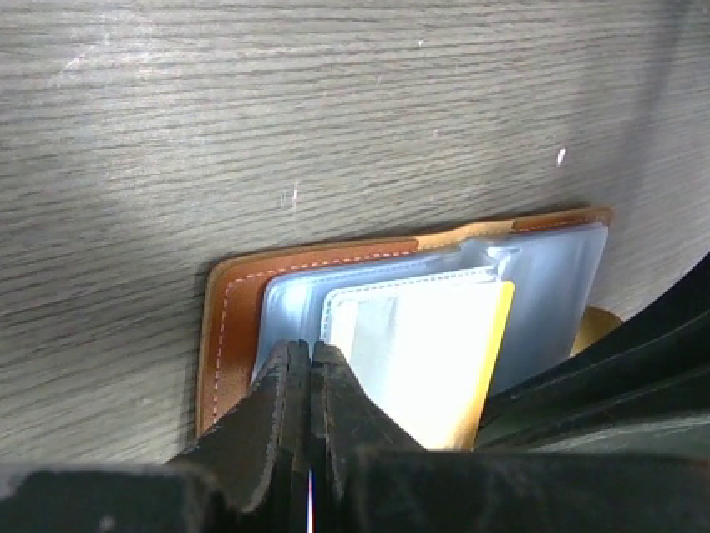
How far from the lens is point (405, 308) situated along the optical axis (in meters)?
0.16

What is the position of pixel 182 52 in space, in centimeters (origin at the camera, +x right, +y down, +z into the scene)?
(-3.0, -3.7, 11.1)

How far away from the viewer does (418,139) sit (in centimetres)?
15.9

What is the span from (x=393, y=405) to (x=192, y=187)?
0.08 m

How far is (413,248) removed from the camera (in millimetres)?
167

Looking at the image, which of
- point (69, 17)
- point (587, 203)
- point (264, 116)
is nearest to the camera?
point (69, 17)

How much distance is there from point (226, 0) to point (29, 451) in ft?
0.30

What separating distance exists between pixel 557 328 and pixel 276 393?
0.15m

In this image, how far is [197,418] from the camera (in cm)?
14.4

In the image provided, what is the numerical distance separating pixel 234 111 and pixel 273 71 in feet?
0.04

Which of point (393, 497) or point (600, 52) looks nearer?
point (393, 497)

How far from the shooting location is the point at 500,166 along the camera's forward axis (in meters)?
0.19

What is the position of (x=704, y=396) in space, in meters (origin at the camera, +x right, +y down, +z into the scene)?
(0.090, 0.034, 0.172)

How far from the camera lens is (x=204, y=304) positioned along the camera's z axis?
0.13 meters

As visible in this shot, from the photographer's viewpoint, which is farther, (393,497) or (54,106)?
(54,106)

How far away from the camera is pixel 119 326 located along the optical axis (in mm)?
123

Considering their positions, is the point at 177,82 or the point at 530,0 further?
the point at 530,0

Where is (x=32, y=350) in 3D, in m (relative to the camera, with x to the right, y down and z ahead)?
(-0.057, 0.015, 0.113)

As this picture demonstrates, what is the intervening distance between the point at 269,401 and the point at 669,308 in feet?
0.48

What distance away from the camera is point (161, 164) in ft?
0.38

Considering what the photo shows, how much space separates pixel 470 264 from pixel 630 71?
9.1cm

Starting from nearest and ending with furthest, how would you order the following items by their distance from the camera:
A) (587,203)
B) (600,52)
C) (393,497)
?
(393,497) < (600,52) < (587,203)

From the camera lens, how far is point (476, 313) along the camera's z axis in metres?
0.17
